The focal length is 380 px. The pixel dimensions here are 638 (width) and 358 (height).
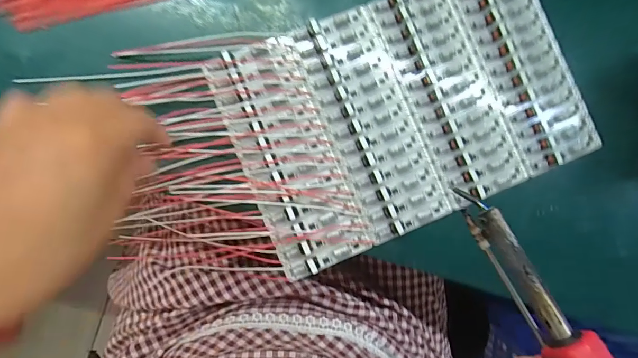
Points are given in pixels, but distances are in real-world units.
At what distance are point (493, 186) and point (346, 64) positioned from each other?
0.16 meters

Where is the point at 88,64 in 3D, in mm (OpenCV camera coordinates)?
(-183, -92, 308)

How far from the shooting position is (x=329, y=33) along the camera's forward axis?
12.68 inches

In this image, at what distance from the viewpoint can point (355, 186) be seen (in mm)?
318

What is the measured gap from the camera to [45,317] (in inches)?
37.47

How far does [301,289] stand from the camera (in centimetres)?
37.0

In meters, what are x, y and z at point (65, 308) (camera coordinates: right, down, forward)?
(-0.631, 0.324, 0.985)

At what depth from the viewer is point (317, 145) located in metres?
0.32

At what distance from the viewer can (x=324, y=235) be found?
31.2cm

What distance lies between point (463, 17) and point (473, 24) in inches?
0.42

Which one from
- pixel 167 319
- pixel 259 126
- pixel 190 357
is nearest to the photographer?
pixel 259 126

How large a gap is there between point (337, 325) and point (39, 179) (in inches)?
11.02

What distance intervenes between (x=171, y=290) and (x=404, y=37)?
1.081ft

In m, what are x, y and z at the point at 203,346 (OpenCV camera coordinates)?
(-0.102, 0.150, 0.348)

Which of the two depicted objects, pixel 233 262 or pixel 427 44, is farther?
pixel 233 262

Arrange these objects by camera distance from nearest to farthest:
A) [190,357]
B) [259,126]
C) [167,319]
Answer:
[259,126] → [190,357] → [167,319]

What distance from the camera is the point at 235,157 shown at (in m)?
0.32

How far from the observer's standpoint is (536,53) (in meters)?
0.33

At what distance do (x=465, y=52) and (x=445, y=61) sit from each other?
20 mm

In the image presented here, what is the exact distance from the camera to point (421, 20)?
32.5cm

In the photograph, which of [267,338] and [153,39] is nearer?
[153,39]

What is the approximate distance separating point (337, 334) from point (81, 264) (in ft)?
0.79

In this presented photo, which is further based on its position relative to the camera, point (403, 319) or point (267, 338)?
point (403, 319)
